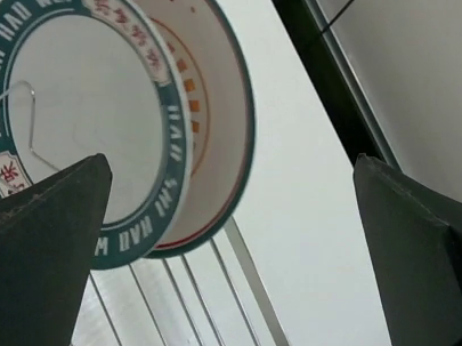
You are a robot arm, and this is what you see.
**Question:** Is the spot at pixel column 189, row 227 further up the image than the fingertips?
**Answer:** No.

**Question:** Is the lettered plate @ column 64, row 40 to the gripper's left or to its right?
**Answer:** Confirmed: left.

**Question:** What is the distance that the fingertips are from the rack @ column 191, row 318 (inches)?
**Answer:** About 11.3 in straight-line.

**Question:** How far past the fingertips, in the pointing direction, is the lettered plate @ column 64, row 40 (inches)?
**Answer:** 5.0 in forward.

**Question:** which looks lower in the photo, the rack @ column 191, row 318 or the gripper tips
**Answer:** In the photo, the rack @ column 191, row 318 appears lower than the gripper tips.

